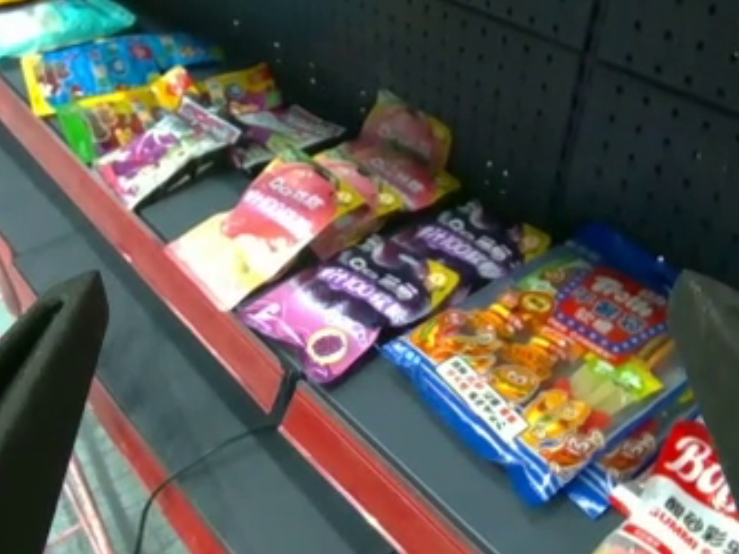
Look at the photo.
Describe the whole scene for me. A dark store shelf with a red front edge runs diagonally across the view, with a black perforated panel behind it. Bags of sweets in pink, purple, blue, yellow and other colours lie along it in small groups. Two dark gripper fingers reach in from the left and right sides.
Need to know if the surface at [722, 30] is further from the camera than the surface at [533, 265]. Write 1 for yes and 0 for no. 0
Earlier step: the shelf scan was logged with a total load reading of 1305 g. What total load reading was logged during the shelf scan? 1305 g
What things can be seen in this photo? Colourful candy and snack bags, a dark shelf with red edging, a perforated back panel, a thin dark cable and two dark gripper fingers.
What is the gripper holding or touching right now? Nothing that can be seen
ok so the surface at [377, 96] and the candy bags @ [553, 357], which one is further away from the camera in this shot the surface at [377, 96]
